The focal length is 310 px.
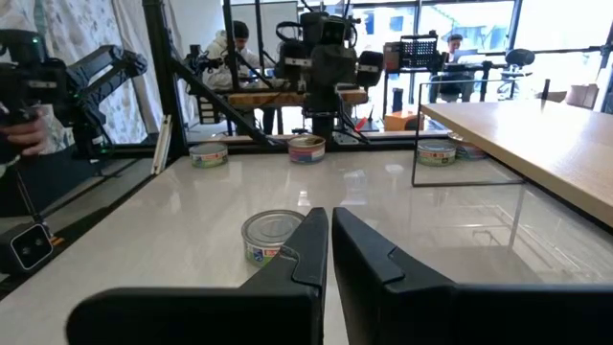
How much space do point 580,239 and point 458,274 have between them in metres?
0.19

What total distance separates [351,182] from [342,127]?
0.24 m

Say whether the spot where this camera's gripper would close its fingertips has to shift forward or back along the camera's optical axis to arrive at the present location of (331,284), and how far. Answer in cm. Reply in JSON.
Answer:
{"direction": "forward", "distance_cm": 23.4}

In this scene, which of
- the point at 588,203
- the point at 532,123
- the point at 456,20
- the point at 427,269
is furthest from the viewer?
the point at 456,20

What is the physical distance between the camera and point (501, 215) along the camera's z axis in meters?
0.46

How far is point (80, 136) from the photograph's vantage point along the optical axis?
0.78 meters

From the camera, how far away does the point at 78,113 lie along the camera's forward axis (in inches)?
28.31

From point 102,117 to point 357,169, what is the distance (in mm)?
651

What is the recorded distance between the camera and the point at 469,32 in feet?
14.01

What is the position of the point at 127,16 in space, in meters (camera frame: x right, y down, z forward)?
(-1.948, -1.703, 3.401)

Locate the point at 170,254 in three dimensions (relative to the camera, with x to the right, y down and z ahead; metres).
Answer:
(-0.174, 0.105, 0.403)

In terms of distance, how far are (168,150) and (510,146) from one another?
70.2 cm

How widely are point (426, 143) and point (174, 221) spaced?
0.54 meters

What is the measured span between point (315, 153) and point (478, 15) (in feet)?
15.28

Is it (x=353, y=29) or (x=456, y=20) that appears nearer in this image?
(x=353, y=29)

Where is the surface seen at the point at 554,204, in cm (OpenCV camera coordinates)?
(38.6, 5.0, 48.4)

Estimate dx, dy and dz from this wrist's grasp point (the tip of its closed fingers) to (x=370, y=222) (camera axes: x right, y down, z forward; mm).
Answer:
(83, 54, 347)

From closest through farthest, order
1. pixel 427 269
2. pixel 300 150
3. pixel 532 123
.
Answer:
pixel 427 269 → pixel 532 123 → pixel 300 150

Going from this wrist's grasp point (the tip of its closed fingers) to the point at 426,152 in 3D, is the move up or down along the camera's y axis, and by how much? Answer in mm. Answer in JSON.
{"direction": "up", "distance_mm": 60}

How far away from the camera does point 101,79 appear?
29.90 inches

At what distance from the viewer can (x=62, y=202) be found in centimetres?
235.8

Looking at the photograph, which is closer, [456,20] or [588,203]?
[588,203]

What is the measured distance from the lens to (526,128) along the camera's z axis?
13.70 inches

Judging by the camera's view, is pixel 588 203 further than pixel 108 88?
No

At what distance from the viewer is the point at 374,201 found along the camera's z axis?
0.52m

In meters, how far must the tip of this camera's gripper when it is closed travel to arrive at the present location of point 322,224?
0.02

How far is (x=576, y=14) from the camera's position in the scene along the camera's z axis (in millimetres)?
3927
